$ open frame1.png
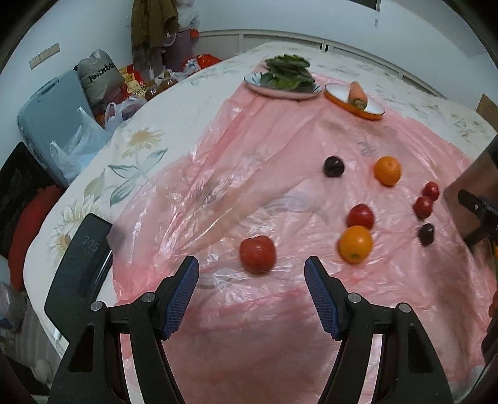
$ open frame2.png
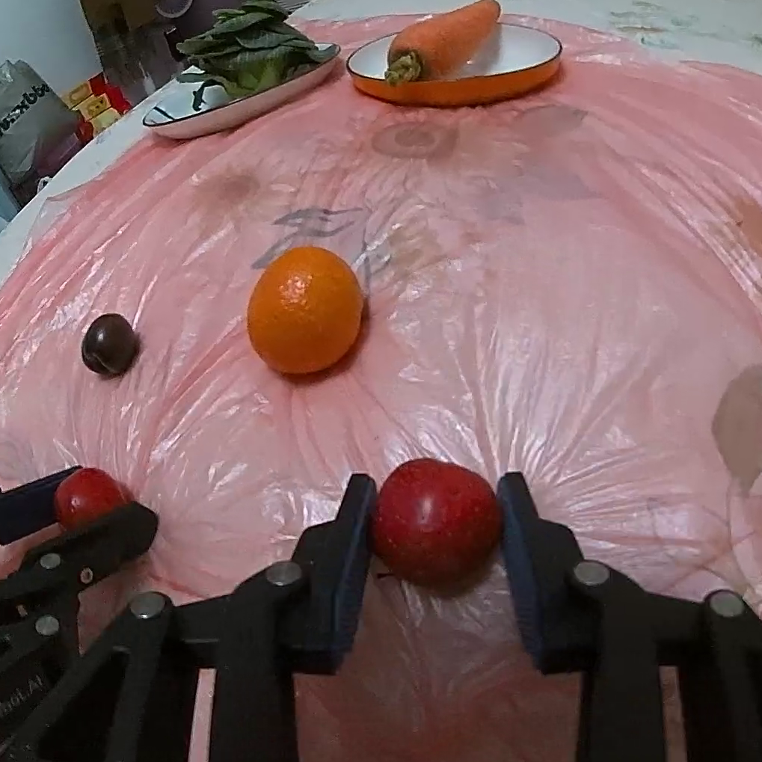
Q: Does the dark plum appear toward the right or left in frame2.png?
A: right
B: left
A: B
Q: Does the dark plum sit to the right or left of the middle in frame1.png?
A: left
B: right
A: B
